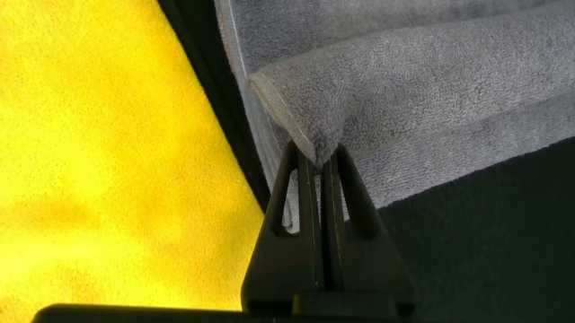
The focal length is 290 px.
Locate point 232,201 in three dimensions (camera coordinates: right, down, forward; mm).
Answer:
(-25, 21, 149)

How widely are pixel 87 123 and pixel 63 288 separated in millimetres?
75

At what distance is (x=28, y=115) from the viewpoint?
124 millimetres

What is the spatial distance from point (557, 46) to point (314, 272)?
202 mm

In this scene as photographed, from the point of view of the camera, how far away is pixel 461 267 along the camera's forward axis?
0.195 m

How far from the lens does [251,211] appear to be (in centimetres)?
15.1

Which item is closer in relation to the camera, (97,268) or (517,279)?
(97,268)

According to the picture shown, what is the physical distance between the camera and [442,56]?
155 millimetres

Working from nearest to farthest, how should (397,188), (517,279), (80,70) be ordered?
(80,70) < (397,188) < (517,279)

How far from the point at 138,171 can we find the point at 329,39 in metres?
0.121

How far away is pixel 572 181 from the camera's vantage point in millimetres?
219

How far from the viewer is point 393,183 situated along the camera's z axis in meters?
0.173

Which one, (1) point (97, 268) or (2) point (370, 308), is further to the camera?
(1) point (97, 268)

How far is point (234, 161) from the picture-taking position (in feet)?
0.487

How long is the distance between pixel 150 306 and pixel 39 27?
136 mm

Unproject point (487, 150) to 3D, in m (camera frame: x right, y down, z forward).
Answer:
(0.137, -0.007, 0.192)

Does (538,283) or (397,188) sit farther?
(538,283)

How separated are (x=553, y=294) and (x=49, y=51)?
1.147ft

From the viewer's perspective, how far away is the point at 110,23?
132 mm

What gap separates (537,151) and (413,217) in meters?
0.113

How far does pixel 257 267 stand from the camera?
75 mm

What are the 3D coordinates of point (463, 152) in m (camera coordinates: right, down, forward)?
(0.117, -0.005, 0.186)

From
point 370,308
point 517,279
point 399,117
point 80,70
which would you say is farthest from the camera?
point 517,279
